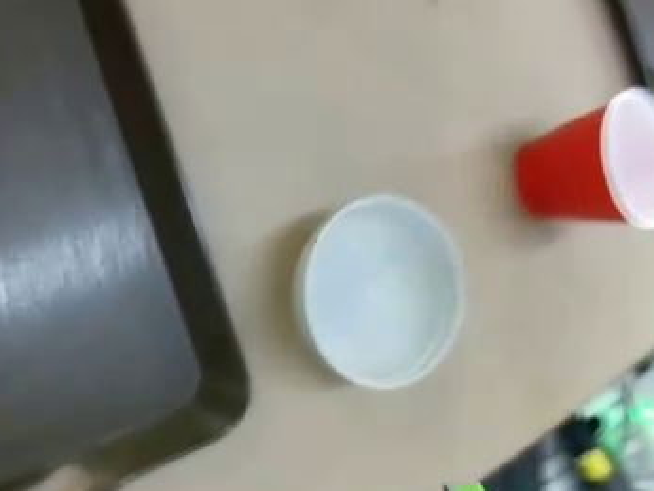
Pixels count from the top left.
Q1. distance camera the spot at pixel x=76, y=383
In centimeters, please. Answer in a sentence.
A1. The spot at pixel x=76, y=383 sits about 34.6 cm away.

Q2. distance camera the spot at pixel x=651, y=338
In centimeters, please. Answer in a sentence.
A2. The spot at pixel x=651, y=338 sits about 62.1 cm away.

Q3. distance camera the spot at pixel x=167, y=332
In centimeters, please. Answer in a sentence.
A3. The spot at pixel x=167, y=332 sits about 37.5 cm away.

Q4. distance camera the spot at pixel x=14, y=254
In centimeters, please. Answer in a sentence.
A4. The spot at pixel x=14, y=254 sits about 33.2 cm away.

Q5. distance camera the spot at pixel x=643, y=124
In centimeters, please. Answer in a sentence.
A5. The spot at pixel x=643, y=124 sits about 45.9 cm away.

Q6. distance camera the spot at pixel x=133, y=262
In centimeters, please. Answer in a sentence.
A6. The spot at pixel x=133, y=262 sits about 36.6 cm away.

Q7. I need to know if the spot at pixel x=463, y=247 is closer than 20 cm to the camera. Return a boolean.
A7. false

